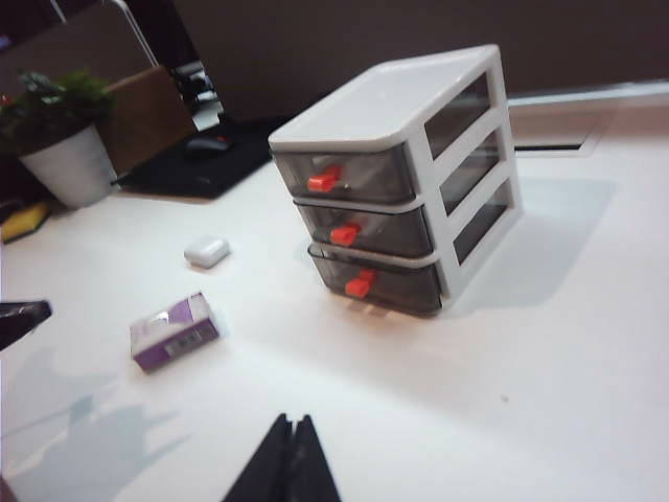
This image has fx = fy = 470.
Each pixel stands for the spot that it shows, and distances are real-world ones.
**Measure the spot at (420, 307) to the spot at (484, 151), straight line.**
0.148 m

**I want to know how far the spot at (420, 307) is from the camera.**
0.382 m

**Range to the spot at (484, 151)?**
0.411 m

